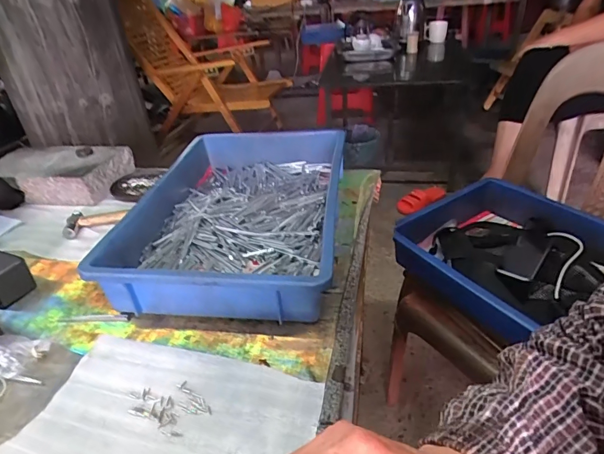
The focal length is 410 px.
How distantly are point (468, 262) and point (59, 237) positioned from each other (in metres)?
0.657

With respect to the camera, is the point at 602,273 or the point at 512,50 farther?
the point at 512,50

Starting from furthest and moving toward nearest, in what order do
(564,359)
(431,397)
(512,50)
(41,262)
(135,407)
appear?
1. (512,50)
2. (431,397)
3. (41,262)
4. (135,407)
5. (564,359)

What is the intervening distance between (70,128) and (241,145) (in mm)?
1223

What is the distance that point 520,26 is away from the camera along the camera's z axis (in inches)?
79.77

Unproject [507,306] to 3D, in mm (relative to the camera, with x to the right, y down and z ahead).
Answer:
(273, 106, 550)

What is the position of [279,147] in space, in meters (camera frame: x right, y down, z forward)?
(-0.046, -0.160, 0.831)

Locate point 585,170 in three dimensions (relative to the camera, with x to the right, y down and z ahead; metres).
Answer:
(1.300, -0.257, 1.886)

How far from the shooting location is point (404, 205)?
177.6cm

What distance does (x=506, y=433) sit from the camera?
0.242 meters

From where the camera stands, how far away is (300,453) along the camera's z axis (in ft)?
0.692

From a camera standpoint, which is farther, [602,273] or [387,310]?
[387,310]

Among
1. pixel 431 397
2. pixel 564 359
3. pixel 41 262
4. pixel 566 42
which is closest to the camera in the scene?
pixel 564 359

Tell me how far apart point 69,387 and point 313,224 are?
0.366m

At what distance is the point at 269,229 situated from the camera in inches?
24.56

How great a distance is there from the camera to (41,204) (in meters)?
0.784

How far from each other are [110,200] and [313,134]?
40.2 cm

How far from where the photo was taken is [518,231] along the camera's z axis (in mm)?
748

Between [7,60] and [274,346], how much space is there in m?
1.644

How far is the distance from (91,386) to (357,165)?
1.652 m

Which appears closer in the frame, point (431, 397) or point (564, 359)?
point (564, 359)

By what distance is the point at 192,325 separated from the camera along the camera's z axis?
0.499 m

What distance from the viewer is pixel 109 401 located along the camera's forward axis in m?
0.412
